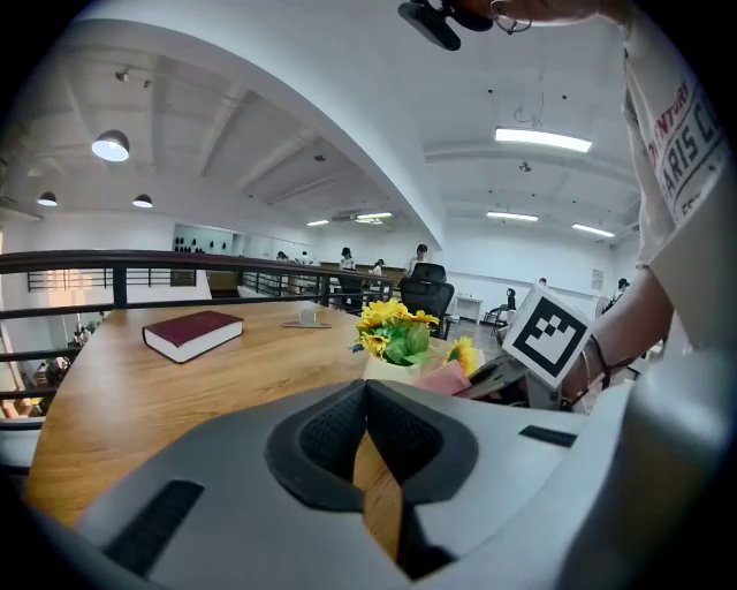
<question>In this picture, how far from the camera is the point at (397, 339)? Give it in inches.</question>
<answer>11.3 inches</answer>
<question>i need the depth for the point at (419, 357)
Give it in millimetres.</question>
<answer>278 millimetres</answer>
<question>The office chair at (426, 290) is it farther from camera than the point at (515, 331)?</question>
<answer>yes</answer>
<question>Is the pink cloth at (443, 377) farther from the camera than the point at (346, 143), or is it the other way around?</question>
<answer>the point at (346, 143)</answer>
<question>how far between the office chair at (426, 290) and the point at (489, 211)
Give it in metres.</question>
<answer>3.805 metres</answer>
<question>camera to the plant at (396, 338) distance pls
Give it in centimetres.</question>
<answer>28.7 centimetres</answer>
